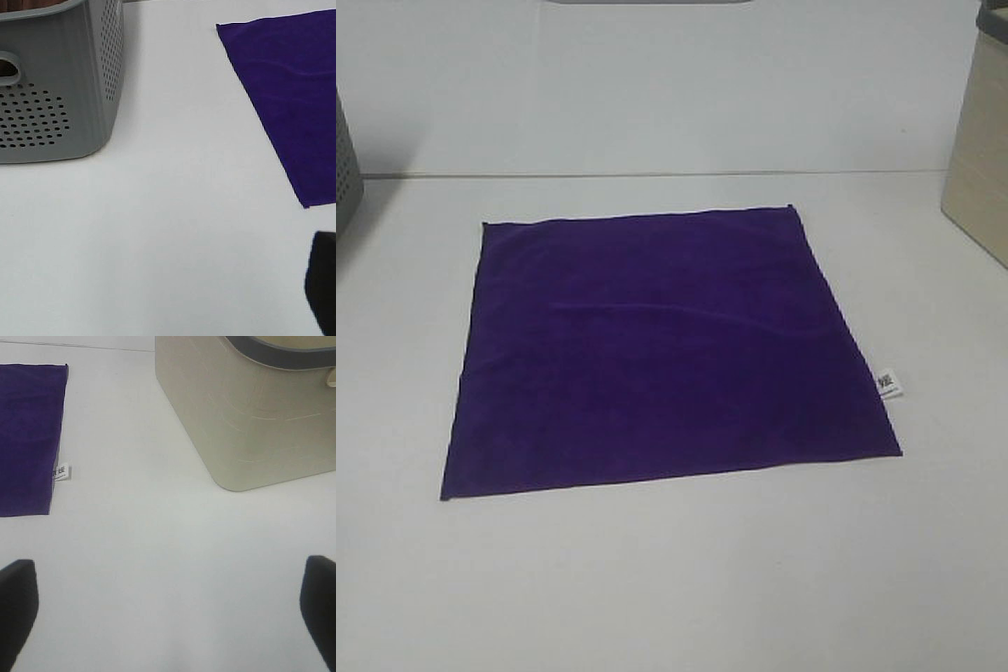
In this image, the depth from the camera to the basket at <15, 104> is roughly 395 mm.
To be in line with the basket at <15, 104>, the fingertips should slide 114 mm left.
